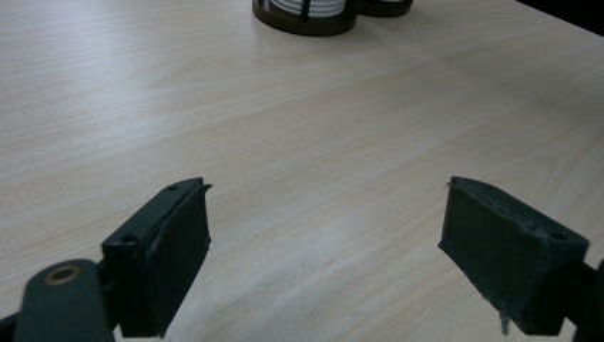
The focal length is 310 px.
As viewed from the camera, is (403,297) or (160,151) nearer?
(403,297)

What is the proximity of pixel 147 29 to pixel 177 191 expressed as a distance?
23.4cm

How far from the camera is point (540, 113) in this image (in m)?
0.249

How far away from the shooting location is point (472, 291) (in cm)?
13.8

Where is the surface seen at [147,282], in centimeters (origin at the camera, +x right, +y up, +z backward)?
(-3.1, -2.2, -6.2)

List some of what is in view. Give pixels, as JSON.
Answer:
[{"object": "ring holder", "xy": [305, 17]}]

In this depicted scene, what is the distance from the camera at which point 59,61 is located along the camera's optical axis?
0.687 ft

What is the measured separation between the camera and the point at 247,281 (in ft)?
0.417

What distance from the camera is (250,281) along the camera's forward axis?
0.127m

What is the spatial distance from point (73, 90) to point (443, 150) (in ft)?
0.784

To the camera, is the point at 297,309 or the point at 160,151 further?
the point at 160,151

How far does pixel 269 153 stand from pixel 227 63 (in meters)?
0.100

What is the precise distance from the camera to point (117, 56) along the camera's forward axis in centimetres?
22.4

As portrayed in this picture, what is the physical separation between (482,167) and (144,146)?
0.665ft

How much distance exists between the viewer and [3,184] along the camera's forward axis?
0.142 meters

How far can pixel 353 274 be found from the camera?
0.444 ft

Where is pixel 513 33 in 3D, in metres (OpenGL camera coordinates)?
(0.245, 0.160, -0.355)

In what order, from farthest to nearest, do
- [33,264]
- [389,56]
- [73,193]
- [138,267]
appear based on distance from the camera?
[389,56] → [73,193] → [33,264] → [138,267]
